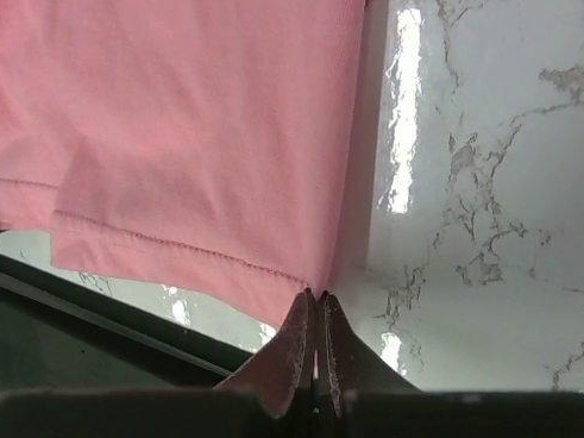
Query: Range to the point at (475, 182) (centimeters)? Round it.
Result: Seen from the camera, the point at (475, 182) lies at a depth of 12 cm.
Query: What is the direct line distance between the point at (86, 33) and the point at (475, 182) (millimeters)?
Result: As the crow flies, the point at (86, 33) to the point at (475, 182) is 144 mm.
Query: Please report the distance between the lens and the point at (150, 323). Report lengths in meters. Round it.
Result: The point at (150, 323) appears at a camera distance of 0.23 m.
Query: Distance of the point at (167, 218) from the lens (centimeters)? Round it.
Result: From the lens, the point at (167, 218) is about 17 cm away.
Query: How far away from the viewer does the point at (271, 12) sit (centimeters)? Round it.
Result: From where the picture was taken, the point at (271, 12) is about 13 cm away.
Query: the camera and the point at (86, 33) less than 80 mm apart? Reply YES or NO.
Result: NO.
